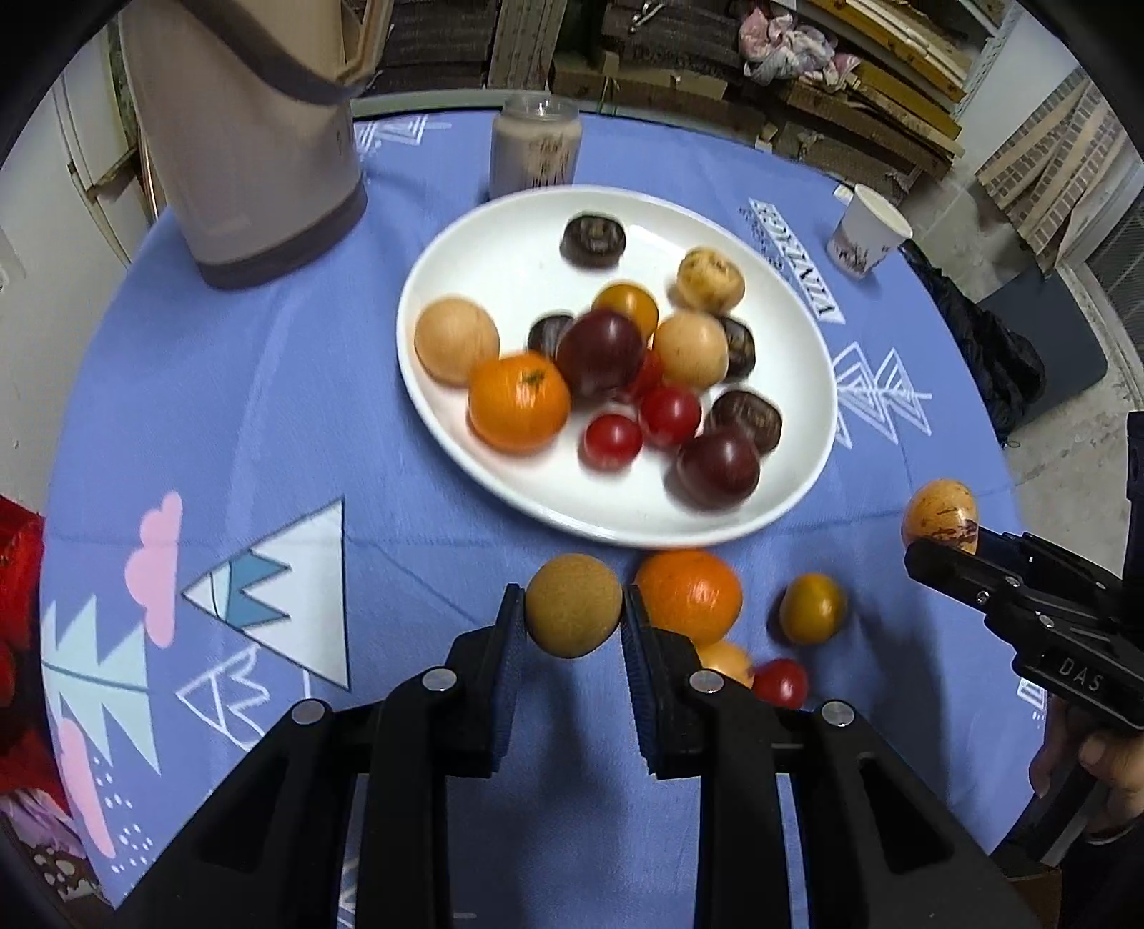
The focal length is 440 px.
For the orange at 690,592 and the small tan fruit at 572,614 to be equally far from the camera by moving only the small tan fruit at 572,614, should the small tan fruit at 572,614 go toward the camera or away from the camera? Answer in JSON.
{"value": "away from the camera"}
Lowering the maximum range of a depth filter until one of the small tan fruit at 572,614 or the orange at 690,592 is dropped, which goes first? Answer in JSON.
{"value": "the orange"}
